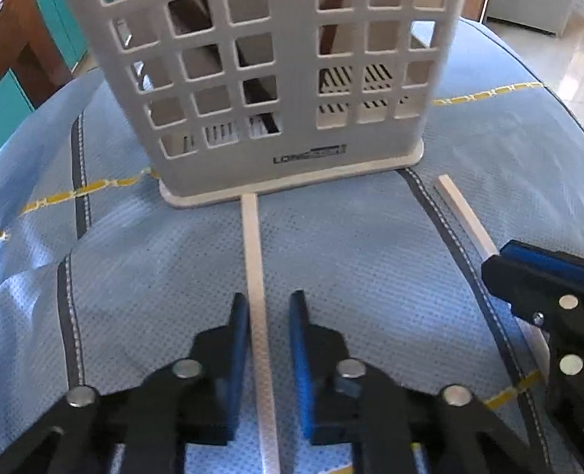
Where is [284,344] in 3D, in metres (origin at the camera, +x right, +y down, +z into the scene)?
(-0.002, 0.037, 0.113)

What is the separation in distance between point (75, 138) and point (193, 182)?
0.108 m

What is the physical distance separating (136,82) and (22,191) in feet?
0.419

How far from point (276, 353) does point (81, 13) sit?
120 mm

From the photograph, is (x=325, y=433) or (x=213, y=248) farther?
(x=213, y=248)

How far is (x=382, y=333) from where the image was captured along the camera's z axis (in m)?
0.114

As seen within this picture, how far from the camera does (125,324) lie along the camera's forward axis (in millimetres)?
114

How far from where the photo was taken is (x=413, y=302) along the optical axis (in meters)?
0.119

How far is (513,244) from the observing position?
0.365 ft

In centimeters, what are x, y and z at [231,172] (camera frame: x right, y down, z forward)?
(-2.4, -2.6, 13.4)

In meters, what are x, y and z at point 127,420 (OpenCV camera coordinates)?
(-0.035, 0.041, 0.061)

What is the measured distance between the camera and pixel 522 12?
1.121 metres

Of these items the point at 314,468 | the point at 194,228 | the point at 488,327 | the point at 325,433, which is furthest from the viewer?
the point at 194,228

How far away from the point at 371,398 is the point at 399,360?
46 mm

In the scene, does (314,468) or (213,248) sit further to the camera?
(213,248)

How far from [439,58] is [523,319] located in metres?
0.095

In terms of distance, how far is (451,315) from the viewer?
11.6 cm

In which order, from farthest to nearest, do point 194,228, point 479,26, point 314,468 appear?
point 479,26 > point 194,228 > point 314,468

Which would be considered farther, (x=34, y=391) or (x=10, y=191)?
(x=10, y=191)

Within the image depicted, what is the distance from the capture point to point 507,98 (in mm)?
180

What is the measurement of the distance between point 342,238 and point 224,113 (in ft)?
0.212

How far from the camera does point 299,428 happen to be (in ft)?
0.324

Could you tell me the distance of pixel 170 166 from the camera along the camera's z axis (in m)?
0.123
